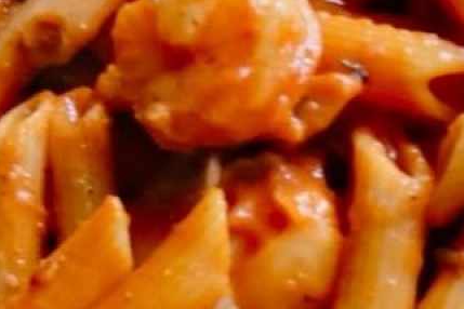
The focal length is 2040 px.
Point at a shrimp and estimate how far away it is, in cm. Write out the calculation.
Position in the image: (219, 58)
Endpoints: (114, 44), (332, 75)
Apparent size = √((332 − 114)² + (75 − 44)²) = 220 px
Actual size ≈ 3.0 cm
Depth = focal length × actual size / apparent size = 2040 × 3.0 / 220 = 27.8 cm
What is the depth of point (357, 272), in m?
0.28
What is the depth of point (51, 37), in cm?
30.6
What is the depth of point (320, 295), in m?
0.28
